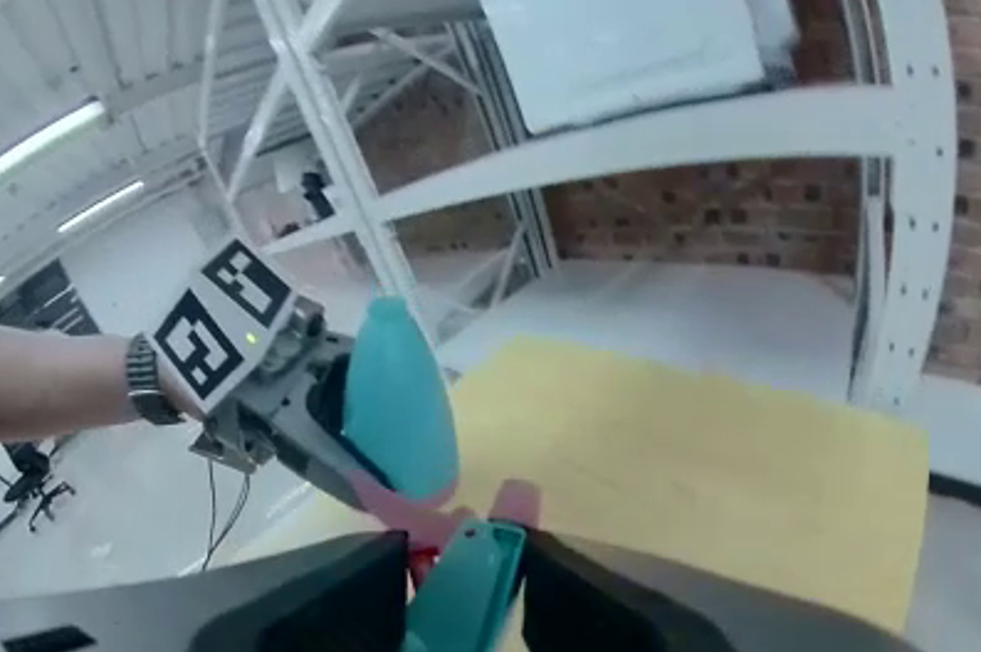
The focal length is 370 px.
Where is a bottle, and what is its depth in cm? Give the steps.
Position in the image: (399, 388)
Opposite edges: (343, 409), (445, 392)
Span in the image = √((445 − 343)² + (409 − 392)²) = 103 px
Real span ≈ 6.3 cm
Distance = focal length × real span / span in the image = 370 × 6.3 / 103 = 22.6 cm
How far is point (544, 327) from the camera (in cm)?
95.4
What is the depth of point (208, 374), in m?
0.190
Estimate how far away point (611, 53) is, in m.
0.319
